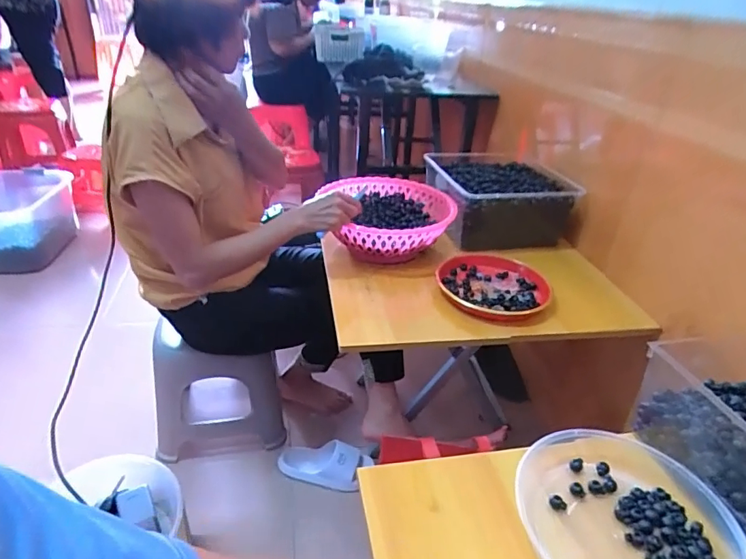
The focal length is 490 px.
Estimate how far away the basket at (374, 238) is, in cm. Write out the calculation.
Endpoints: (315, 195), (457, 206)
Actual size ≈ 32.2 cm
Size in pixels = √((457 − 315)² + (206 − 195)²) = 142 px
Depth = focal length × actual size / size in pixels = 490 × 32.2 / 142 = 111.1 cm
